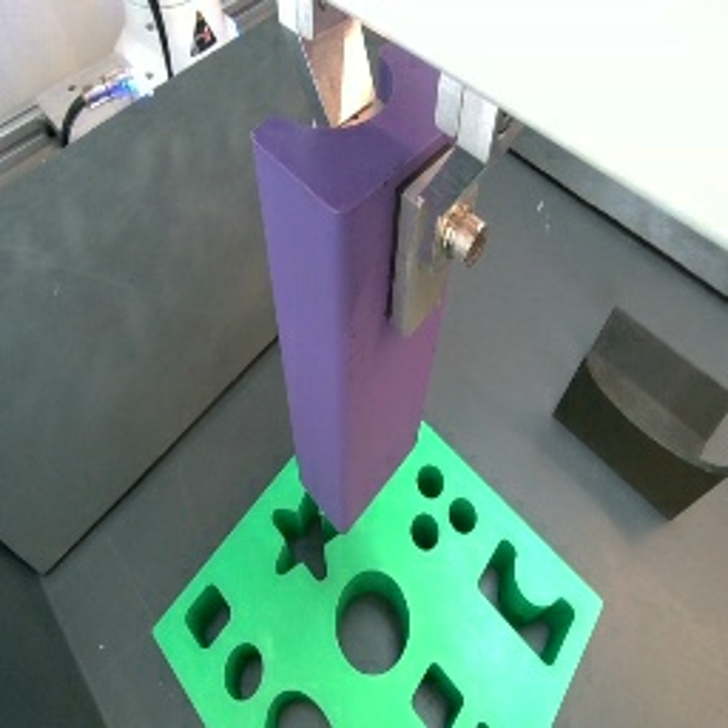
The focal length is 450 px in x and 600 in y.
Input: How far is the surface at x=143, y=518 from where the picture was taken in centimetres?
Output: That's 39.6 cm.
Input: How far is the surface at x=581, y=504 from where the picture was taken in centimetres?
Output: That's 40.0 cm.
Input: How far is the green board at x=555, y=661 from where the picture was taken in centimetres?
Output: That's 30.2 cm.
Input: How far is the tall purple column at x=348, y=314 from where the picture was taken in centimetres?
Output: That's 13.4 cm.
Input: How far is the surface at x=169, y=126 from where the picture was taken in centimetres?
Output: That's 33.7 cm.
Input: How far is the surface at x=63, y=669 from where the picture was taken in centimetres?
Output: That's 33.2 cm.
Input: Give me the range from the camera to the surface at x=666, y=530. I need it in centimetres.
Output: The camera is 38.9 cm from the surface at x=666, y=530.
